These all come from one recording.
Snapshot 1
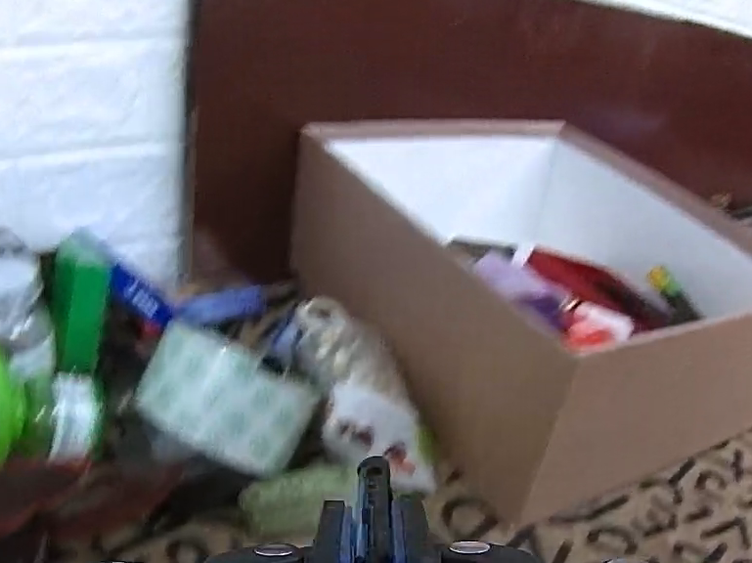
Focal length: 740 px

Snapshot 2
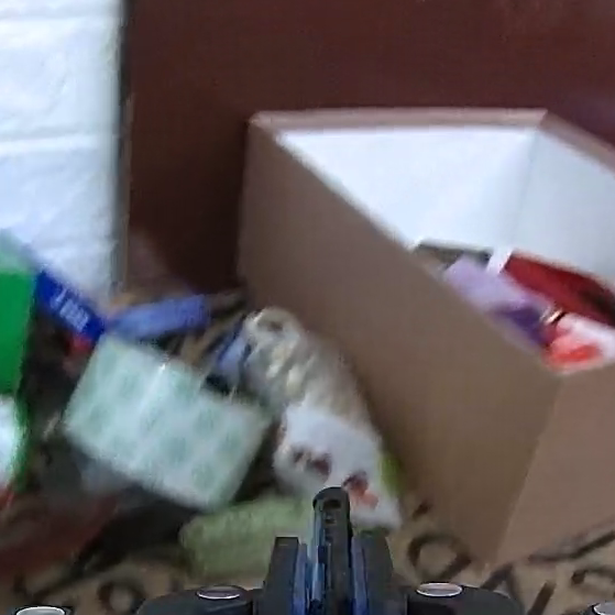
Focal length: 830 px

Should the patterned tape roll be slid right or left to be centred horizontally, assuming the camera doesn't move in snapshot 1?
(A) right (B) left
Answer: A
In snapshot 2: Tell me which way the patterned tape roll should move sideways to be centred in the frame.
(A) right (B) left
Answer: A
